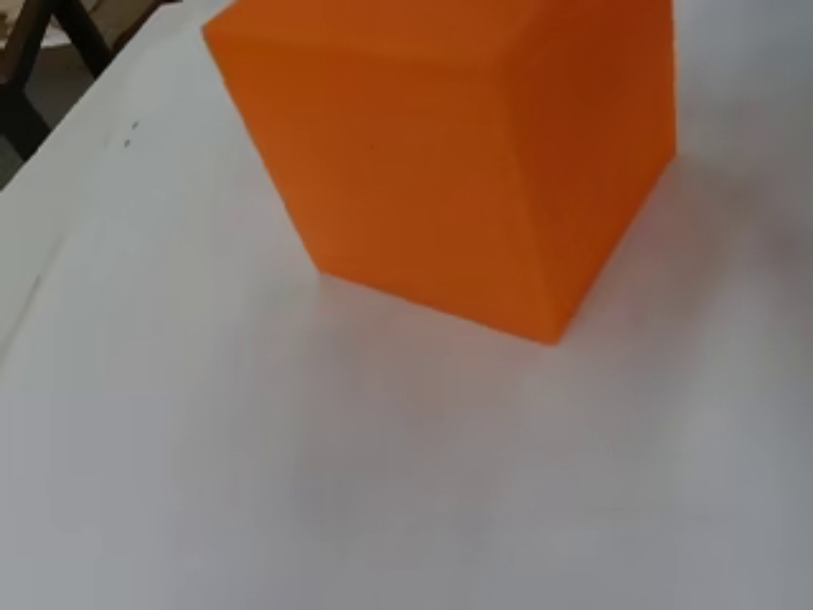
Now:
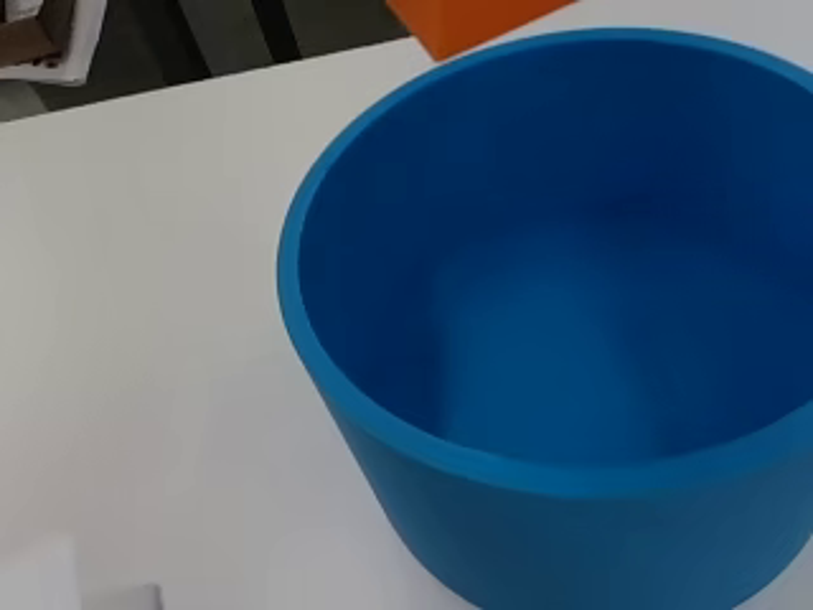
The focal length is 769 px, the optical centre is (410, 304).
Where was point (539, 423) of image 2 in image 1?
out of view
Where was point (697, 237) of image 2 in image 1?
out of view
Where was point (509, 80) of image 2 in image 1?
out of view
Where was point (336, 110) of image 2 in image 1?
out of view
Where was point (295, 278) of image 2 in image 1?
out of view
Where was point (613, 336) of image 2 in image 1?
out of view
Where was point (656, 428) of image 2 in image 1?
out of view
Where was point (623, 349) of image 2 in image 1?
out of view
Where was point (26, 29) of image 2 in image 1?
out of view
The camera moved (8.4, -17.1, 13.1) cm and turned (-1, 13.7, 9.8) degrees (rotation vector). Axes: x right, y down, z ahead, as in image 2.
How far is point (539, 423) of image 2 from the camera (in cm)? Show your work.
Same point in image 1: out of view, so can't triangulate
Estimated depth ≈ 28.5 cm
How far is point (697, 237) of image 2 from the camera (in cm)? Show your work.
Same point in image 1: out of view, so can't triangulate
Estimated depth ≈ 28.5 cm
